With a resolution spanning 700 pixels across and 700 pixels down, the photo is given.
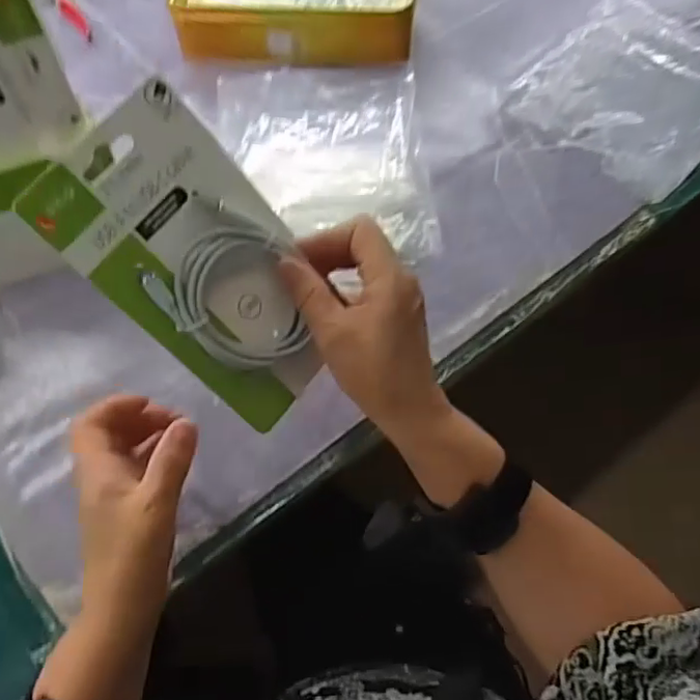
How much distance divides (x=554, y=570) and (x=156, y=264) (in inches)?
10.77

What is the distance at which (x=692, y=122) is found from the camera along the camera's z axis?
61.3cm

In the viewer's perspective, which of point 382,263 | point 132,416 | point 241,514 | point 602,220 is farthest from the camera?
point 602,220

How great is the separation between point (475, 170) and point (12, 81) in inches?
15.32

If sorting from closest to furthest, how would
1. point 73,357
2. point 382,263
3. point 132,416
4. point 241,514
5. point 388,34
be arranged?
1. point 382,263
2. point 132,416
3. point 241,514
4. point 73,357
5. point 388,34

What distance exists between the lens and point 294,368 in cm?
37.7

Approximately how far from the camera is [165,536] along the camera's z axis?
1.129ft

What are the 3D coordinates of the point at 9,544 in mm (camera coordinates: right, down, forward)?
(-243, 139, 424)

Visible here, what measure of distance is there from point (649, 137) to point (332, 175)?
1.015ft

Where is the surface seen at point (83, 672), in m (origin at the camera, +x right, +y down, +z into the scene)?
(-0.146, 0.177, 0.320)

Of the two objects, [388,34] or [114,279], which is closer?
[114,279]

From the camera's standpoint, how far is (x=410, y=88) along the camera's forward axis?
0.621 m

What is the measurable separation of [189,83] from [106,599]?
513 millimetres

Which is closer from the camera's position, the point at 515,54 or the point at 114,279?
the point at 114,279

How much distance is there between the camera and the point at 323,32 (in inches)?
24.73

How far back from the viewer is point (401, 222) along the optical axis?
1.800 ft

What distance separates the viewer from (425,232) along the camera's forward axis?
1.784 feet

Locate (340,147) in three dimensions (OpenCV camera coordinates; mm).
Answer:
(-9, -190, 592)

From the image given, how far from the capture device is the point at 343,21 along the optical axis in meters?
0.623

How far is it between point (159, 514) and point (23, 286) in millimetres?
297

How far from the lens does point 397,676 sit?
0.469 metres

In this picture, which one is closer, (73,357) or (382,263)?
(382,263)

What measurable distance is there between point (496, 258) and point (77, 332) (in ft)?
1.182
